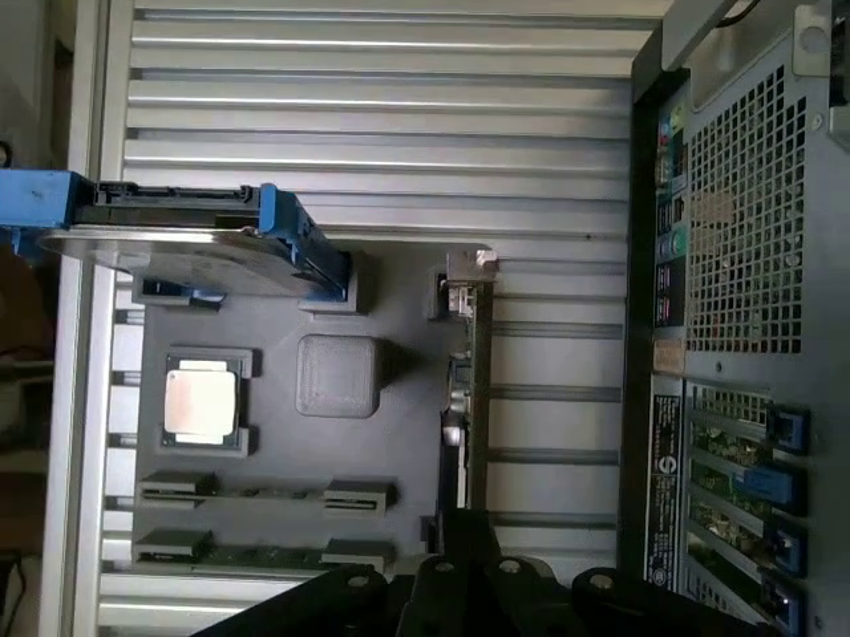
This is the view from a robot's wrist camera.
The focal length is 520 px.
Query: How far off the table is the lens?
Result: approx. 332 mm
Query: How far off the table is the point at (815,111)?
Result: approx. 152 mm
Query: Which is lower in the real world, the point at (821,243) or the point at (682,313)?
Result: the point at (682,313)
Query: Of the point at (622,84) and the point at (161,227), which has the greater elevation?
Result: the point at (161,227)
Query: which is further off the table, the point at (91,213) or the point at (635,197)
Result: the point at (91,213)
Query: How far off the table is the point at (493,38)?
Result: approx. 0 mm
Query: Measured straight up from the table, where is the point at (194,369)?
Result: approx. 20 mm
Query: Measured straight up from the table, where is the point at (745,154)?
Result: approx. 111 mm
